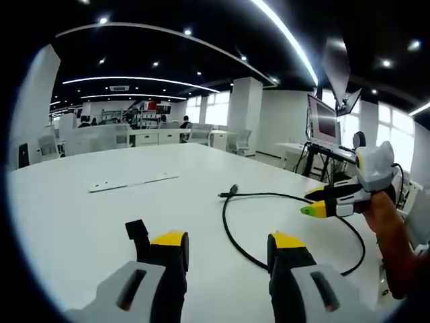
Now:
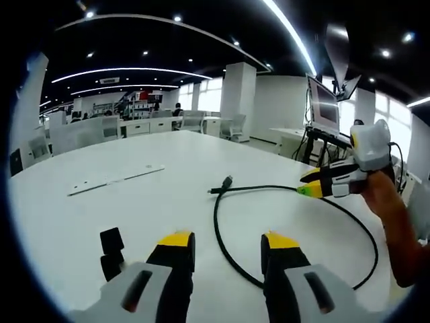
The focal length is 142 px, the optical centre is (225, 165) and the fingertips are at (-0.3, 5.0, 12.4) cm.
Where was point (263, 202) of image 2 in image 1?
[265, 206]
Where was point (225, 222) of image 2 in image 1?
[233, 221]
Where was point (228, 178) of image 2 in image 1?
[235, 186]
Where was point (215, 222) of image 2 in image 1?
[224, 221]
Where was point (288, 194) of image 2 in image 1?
[289, 201]
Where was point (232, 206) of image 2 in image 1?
[239, 208]
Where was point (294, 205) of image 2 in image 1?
[292, 209]
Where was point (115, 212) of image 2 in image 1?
[137, 209]
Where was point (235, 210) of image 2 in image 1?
[241, 211]
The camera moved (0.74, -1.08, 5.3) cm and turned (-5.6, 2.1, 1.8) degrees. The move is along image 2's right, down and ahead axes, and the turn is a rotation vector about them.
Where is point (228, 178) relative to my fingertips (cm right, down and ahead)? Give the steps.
In image 1: (235, 186)
Lens distortion: small
With the camera's turn undone = (235, 186) rotated by (5.6, -2.1, -1.8) degrees = (230, 172)
Parallax in y = 172 - 178 = -6 px, too small to triangulate
Depth ≈ 30.6 cm
Right of the camera ≈ 0.8 cm
Down from the camera ≈ 2.7 cm
Offset = (right, down, depth) - fingertips = (0.8, 2.7, 30.6) - (-0.3, 5.0, 12.4) = (1.1, -2.3, 18.2) cm
Between the fingers? no
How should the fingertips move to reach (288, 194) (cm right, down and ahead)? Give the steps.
In image 1: (289, 201)
Lens distortion: too large to triangulate
Depth ≈ 28.7 cm
Right of the camera ≈ 14.0 cm
Down from the camera ≈ 6.4 cm
Offset = (right, down, depth) - fingertips = (14.0, 6.4, 28.7) - (-0.3, 5.0, 12.4) = (14.3, 1.4, 16.3) cm
Between the fingers? no
